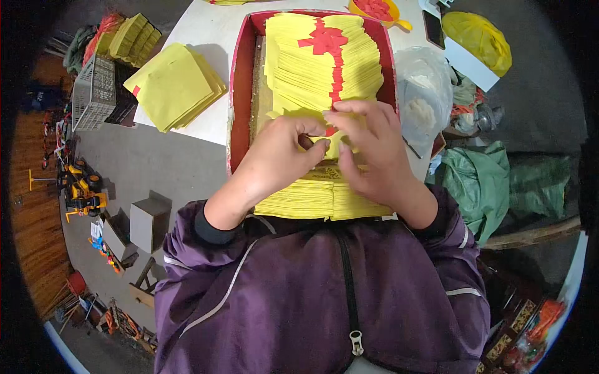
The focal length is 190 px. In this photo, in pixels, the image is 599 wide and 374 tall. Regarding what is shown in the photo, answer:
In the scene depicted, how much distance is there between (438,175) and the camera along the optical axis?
830 millimetres

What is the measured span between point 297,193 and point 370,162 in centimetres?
11.4

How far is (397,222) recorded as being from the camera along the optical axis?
0.279 m

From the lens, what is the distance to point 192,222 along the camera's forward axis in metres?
0.221

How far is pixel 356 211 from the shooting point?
0.898 ft

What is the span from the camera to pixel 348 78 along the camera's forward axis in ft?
0.817

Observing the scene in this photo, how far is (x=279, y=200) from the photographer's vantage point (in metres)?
0.270

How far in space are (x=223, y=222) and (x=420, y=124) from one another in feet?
1.507

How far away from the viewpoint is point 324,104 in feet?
0.855

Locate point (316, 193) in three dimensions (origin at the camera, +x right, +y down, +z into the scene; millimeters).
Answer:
(20, 10, 271)

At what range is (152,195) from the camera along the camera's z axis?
108.8 centimetres

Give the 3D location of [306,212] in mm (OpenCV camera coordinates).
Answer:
(5, 39, 274)

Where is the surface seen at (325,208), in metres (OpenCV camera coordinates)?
(0.033, 0.032, 0.274)

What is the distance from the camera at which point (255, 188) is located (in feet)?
0.630
